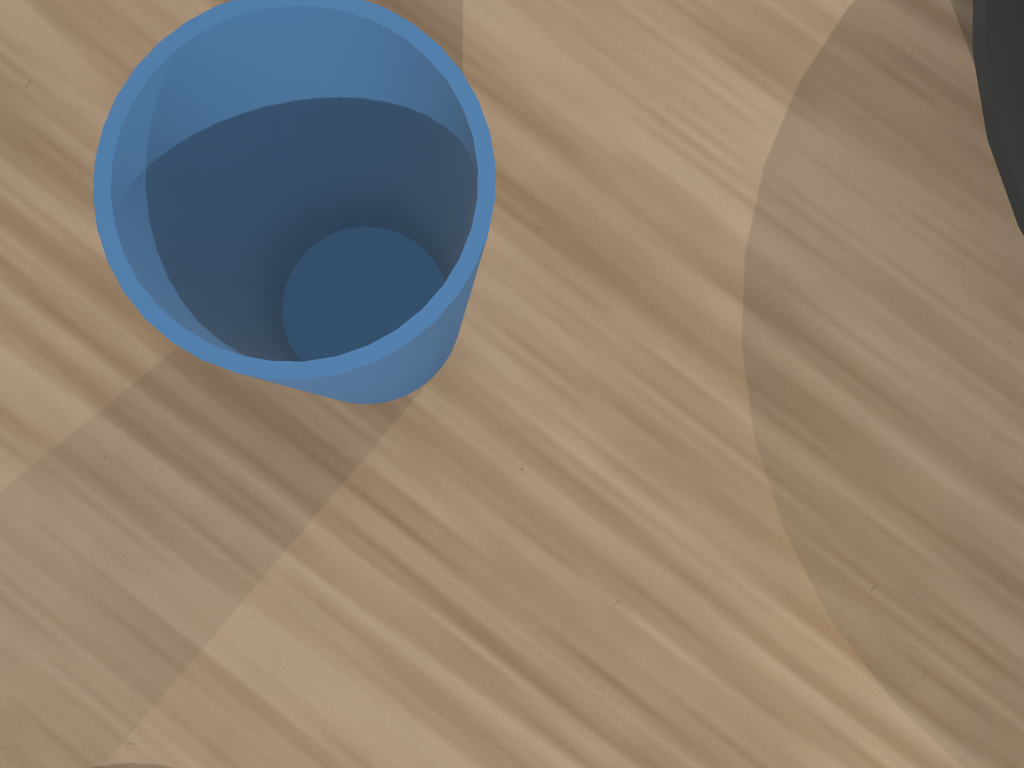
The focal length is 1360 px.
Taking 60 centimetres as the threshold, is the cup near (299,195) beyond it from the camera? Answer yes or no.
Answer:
no
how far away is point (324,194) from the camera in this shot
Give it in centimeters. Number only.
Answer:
31.7
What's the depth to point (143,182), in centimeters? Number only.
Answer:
24.4
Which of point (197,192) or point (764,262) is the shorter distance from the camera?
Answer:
point (197,192)
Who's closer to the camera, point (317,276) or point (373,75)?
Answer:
point (373,75)
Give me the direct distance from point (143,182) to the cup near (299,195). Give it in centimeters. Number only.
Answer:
7.1
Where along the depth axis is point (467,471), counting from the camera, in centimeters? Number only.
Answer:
33.8
